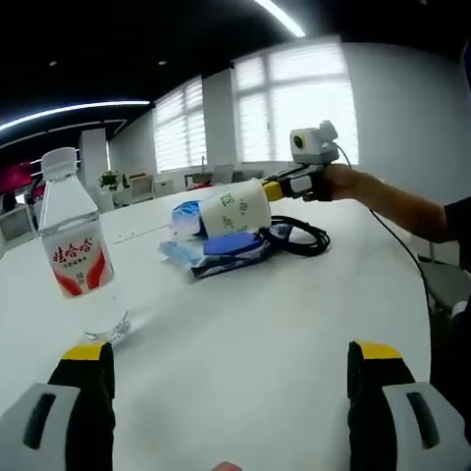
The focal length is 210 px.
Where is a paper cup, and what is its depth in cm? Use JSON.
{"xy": [240, 208], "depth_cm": 25.3}
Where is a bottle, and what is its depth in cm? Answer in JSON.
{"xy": [70, 228], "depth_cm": 11.2}
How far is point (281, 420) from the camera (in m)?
0.096
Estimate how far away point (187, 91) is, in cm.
300.8
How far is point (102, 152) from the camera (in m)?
4.603
